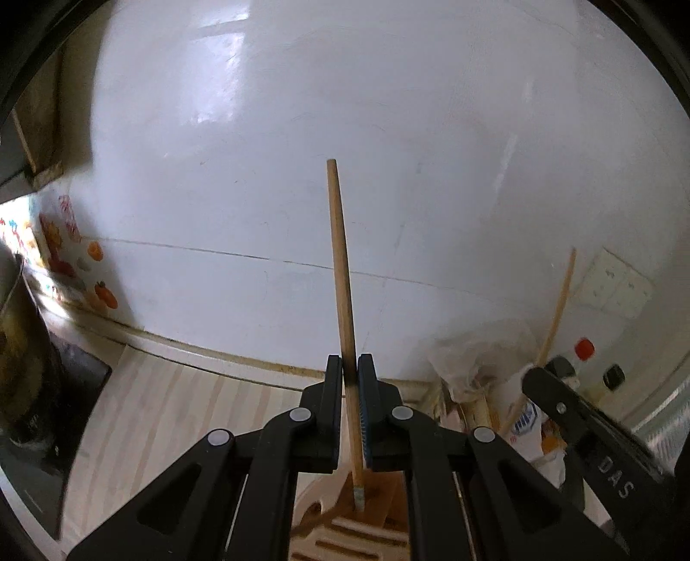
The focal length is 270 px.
1. Depth reading at the chopstick at (341, 268) (centimetres)? Use a full sentence.
From where the picture was taken, the chopstick at (341, 268) is about 13.0 cm away.
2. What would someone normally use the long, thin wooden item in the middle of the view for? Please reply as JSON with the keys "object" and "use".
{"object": "chopstick", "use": "picking up food when eating or cooking"}
3. Depth reading at the spot at (378, 219) (centimetres)? Use a full sentence.
Measured from the camera, the spot at (378, 219) is 22.0 cm away.
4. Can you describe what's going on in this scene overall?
This looks like a kitchen counter seen past a black two-fingered gripper, with a glossy pale wall behind it. A wooden stick stands upright between the gripper's fingers, and bottles and a plastic bag are gathered on the right. On the left there is a pot on a dark surface, near some colorful fruit-like decorations on the wall.
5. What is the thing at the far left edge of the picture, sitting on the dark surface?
It is a metal cooking pot with a darkened, worn-looking side.
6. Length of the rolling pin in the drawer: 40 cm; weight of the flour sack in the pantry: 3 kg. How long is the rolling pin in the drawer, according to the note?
40 cm
7. Are the camera and the spot at (428, 329) less than 48 cm apart?
Yes
